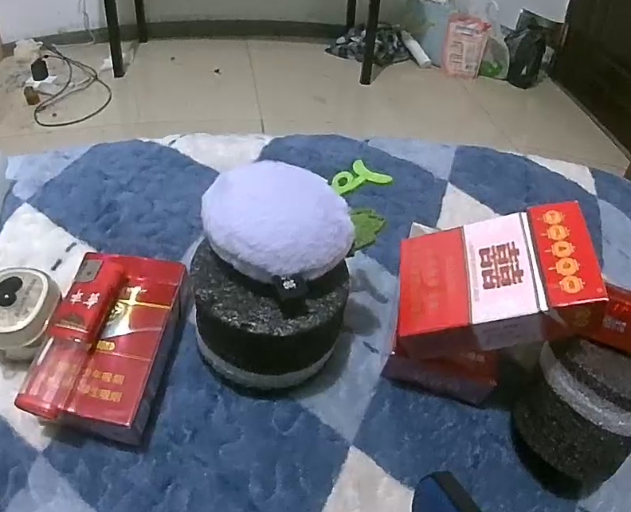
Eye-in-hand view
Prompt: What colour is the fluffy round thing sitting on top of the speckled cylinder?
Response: It is a pale lavender colour.

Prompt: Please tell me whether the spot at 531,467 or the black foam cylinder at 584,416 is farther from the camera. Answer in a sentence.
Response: The spot at 531,467 is the farther one.

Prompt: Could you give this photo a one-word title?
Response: Assortment

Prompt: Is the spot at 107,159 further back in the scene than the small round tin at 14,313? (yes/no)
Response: Yes

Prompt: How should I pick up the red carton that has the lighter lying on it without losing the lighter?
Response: Keep it level, or remove the lighter first.

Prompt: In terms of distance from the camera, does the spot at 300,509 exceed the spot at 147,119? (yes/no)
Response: No

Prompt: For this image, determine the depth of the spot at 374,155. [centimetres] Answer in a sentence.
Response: Its depth is about 35.0 centimeters.

